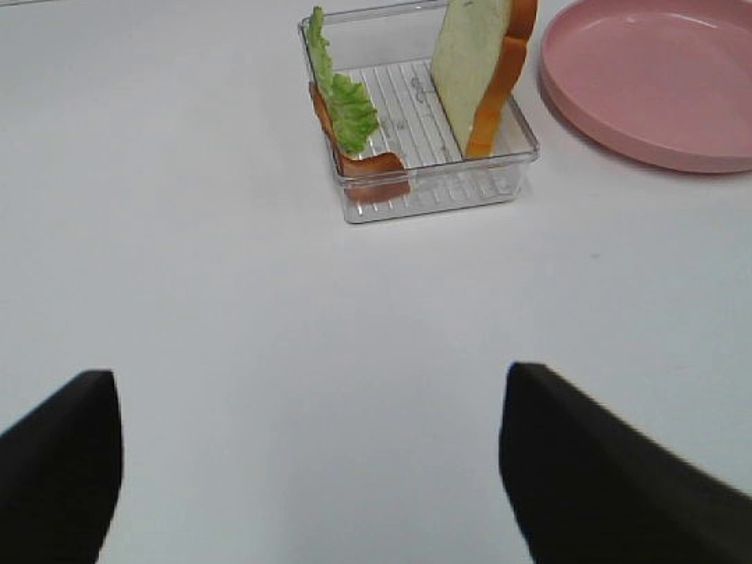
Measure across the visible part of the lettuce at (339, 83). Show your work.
True size ≈ 10.7 cm
Edge pixels: (312, 14), (365, 146)
Apparent size = √((365 - 312)² + (146 - 14)²) = 142 px
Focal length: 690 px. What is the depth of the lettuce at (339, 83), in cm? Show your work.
Distance = focal length · true size / apparent size = 690 · 10.7 / 142 = 52.0 cm
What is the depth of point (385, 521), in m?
0.342
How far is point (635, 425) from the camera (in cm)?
37.0
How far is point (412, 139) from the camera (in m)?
0.526
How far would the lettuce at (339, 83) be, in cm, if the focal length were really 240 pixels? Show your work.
Distance = focal length · true size / apparent size = 240 · 10.7 / 142 = 18.1 cm
